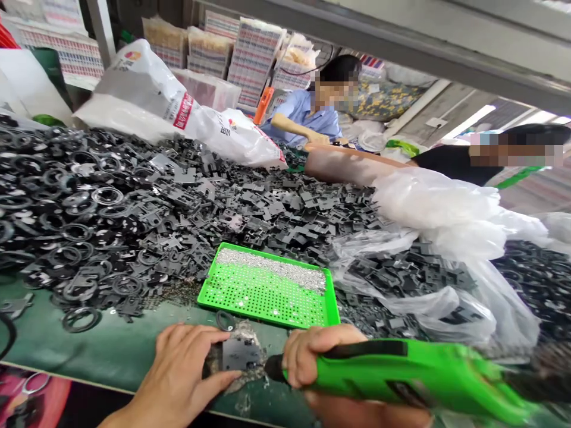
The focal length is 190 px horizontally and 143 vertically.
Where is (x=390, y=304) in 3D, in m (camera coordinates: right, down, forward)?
(0.201, 0.242, 0.456)

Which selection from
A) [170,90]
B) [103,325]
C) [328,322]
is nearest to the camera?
[103,325]

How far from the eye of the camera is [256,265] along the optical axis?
1.300 ft

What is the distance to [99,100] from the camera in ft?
1.106

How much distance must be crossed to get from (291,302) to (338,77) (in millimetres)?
1256

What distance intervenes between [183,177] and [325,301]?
427 millimetres

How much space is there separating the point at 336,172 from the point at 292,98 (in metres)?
0.684

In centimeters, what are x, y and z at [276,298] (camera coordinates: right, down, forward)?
(-2.0, 20.9, 36.6)

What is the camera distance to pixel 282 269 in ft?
1.361

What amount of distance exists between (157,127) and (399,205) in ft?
2.143

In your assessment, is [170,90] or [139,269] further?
[170,90]

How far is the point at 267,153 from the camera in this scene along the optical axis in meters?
0.669

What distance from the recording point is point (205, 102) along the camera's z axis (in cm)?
161.6

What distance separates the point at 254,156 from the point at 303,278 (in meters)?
0.522

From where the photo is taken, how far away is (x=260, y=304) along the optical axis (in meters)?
0.343

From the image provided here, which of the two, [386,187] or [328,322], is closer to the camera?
[328,322]

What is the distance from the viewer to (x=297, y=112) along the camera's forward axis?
105.0 cm

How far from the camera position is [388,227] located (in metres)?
0.512

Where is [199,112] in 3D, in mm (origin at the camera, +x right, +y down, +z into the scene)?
(-236, -376, 470)

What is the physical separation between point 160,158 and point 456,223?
656 mm

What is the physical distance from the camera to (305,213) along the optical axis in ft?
1.516

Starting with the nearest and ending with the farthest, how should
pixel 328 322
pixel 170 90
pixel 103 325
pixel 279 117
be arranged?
1. pixel 103 325
2. pixel 328 322
3. pixel 170 90
4. pixel 279 117

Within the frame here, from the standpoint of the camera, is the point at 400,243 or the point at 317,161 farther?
the point at 317,161
